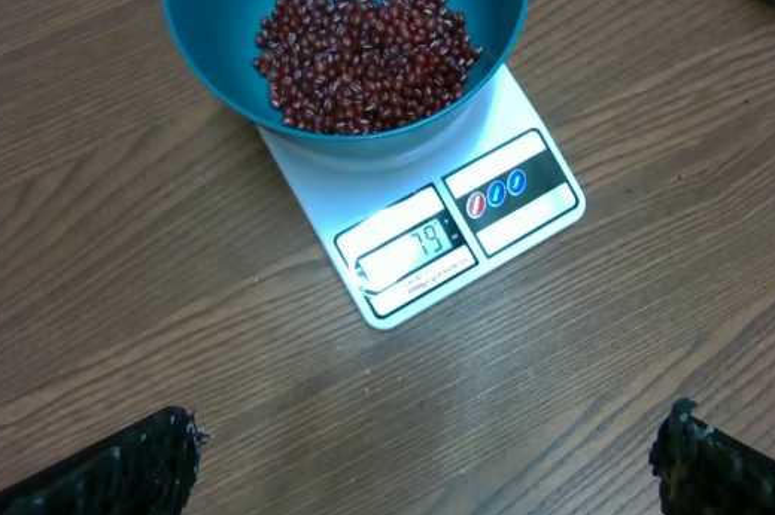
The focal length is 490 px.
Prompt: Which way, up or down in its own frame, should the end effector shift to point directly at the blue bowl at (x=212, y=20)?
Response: up

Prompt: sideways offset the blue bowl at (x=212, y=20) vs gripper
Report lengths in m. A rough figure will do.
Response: 0.11 m left

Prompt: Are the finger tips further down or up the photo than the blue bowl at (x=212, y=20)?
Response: down

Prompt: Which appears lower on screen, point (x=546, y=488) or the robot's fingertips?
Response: point (x=546, y=488)

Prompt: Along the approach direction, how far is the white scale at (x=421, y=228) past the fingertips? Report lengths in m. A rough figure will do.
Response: 0.20 m

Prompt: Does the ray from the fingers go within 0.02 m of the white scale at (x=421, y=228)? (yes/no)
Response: no

